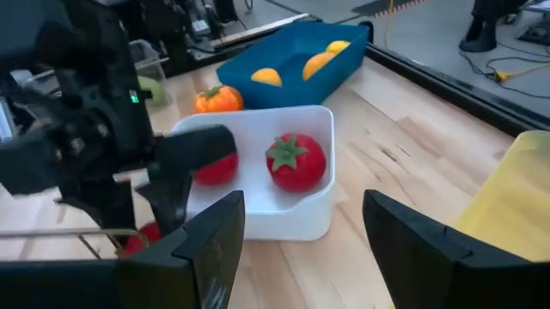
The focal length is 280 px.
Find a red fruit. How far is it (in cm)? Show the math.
Pixel: (296, 161)
Edge pixels: (266, 163), (325, 163)
Span in pixels = 325 - 266 = 59 px
True span ≈ 6.3 cm
Depth = focal length · true span / span in pixels = 280 · 6.3 / 59 = 29.9 cm
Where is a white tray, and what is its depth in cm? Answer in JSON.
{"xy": [287, 215], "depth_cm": 25.2}
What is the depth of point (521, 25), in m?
2.435
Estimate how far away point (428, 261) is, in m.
0.067
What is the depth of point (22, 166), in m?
0.160
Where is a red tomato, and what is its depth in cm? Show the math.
Pixel: (216, 174)
Edge pixels: (197, 182), (237, 164)
Span in pixels = √((237 - 197)² + (182 - 164)²) = 44 px
True span ≈ 5.2 cm
Depth = focal length · true span / span in pixels = 280 · 5.2 / 44 = 33.1 cm
